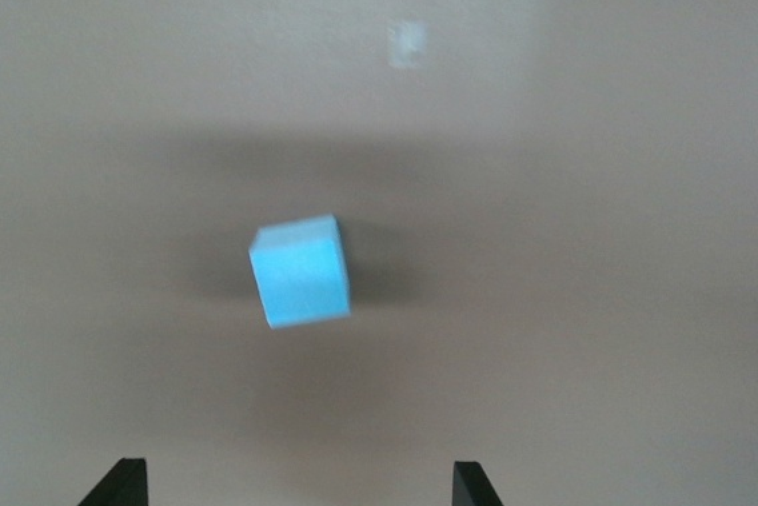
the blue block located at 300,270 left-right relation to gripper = left
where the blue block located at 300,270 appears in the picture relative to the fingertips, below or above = above
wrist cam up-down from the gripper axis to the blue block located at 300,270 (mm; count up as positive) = 47
